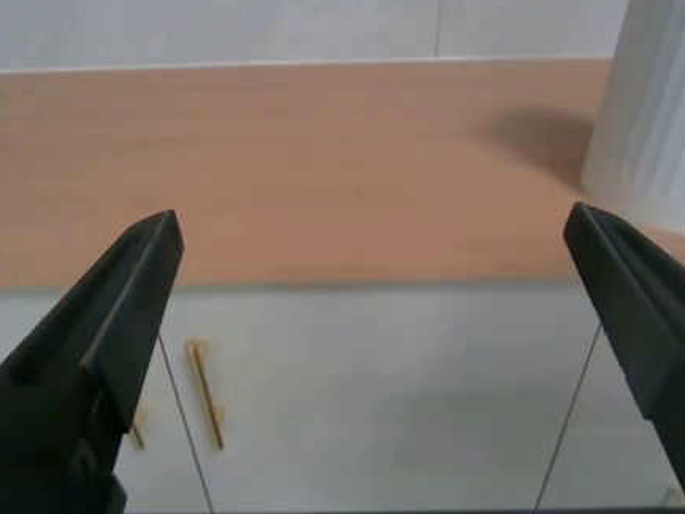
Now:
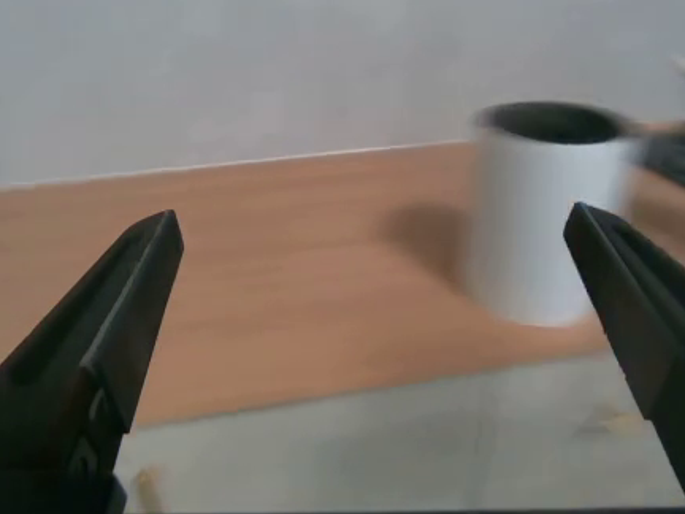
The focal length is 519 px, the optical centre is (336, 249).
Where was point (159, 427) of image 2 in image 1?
[217, 293]
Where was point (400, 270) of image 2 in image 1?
[508, 168]
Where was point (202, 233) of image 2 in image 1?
[284, 120]
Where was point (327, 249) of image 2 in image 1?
[423, 143]
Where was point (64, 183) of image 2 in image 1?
[149, 71]
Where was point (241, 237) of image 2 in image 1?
[327, 125]
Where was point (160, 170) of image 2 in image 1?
[247, 66]
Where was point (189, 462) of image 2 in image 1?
[247, 344]
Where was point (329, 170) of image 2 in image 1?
[429, 75]
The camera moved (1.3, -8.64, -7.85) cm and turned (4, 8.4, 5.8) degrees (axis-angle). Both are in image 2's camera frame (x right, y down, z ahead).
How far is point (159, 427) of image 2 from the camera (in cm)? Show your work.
Same point in image 1: (217, 293)
Lens distortion: small
Without the rotation = (217, 293) rotated by (-4, -8.4, -5.8) degrees = (139, 349)
Shift in y = 349 - 427 = -78 px
Pixels from centre = 349 - 249 = 100 px
Depth = (focal length * move down - pixels from centre * move ahead) / shift = (519 * (-8.64) - 100 * (-7.85)) / (-78) = (-4484.16 - (-785)) / (-78) = -3699.16 / (-78) = 47.4 cm
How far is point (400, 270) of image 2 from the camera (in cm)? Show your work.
Same point in image 1: (508, 168)
Lens distortion: small
Without the rotation = (508, 168) rotated by (-4, -8.4, -5.8) degrees = (419, 195)
Shift in y = 195 - 270 = -75 px
Pixels from centre = 195 - 249 = -54 px
Depth = (focal length * move down - pixels from centre * move ahead) / shift = (519 * (-8.64) - (-54) * (-7.85)) / (-75) = (-4484.16 - 423.9) / (-75) = -4908.06 / (-75) = 65.4 cm
